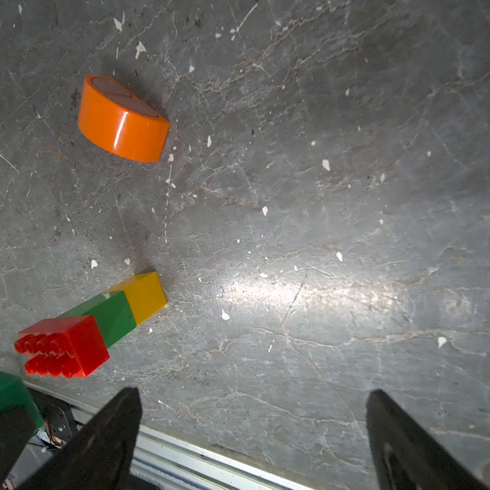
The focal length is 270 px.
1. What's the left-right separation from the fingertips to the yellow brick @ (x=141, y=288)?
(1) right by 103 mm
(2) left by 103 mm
2
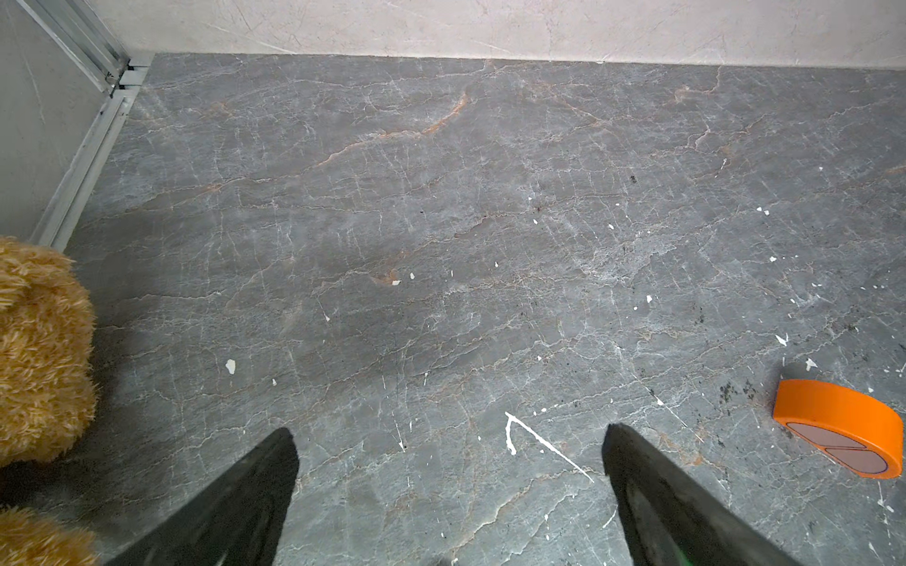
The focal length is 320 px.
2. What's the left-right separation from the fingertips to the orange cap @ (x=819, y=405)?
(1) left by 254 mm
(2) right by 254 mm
2
